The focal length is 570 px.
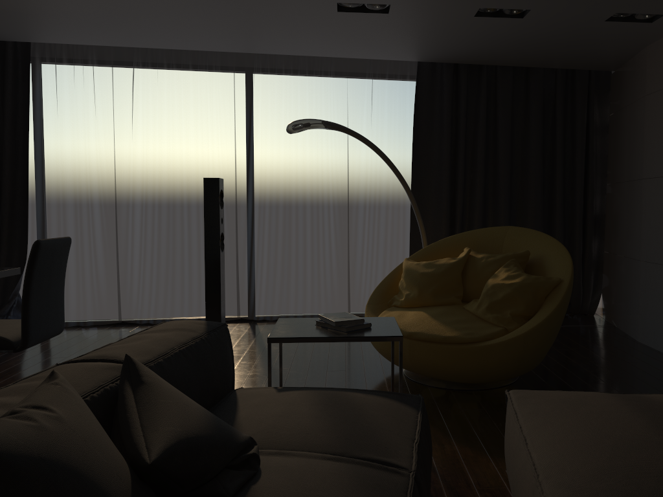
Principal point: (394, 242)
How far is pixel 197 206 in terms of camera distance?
5.53 meters

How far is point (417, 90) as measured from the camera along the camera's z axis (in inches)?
215

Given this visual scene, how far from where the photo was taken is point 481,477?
2.41 m

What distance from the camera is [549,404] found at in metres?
2.12

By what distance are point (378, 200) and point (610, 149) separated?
2.41 m

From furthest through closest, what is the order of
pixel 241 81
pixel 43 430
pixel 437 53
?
pixel 241 81 → pixel 437 53 → pixel 43 430

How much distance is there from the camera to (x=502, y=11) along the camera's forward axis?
160 inches

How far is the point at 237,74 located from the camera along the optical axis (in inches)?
216

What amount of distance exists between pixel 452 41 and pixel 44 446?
431 cm

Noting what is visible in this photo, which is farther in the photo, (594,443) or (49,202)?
(49,202)

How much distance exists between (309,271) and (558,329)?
9.73ft

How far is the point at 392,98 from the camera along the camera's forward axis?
574 centimetres

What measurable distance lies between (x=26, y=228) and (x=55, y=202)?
0.34 metres

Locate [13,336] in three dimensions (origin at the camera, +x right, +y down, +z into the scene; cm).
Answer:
(-195, 48, 292)

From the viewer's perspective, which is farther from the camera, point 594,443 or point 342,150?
point 342,150

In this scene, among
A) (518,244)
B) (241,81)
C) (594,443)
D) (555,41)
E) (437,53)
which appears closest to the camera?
(594,443)

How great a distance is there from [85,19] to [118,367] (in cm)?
351

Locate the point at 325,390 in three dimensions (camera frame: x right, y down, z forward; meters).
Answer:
(-0.26, 0.57, 2.19)

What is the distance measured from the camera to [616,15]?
13.3 ft

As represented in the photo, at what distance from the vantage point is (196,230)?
5527 millimetres

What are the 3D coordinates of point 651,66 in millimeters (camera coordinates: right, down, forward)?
(2118, -1449, 4692)

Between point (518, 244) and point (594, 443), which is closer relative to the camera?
point (594, 443)

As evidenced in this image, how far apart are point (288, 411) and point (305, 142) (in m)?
4.03
